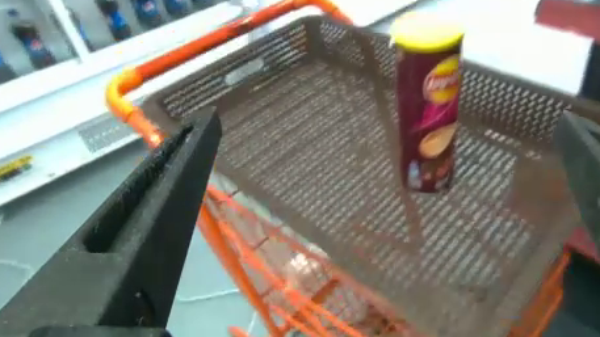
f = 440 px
Depth estimate for the basket near (453, 281), please. Answer in mm. Reply in plain English. Around 441 mm.
How far from the camera would you say the can near (427, 38) is in mm? Reply in plain English. Its depth is about 391 mm.
Before the grasp: does the can near (427, 38) fit within a 100 mm grip aperture? Yes or no? yes
How far is the can near (427, 38) from the basket near (453, 281) in mm? Reply in plain English. Around 241 mm.
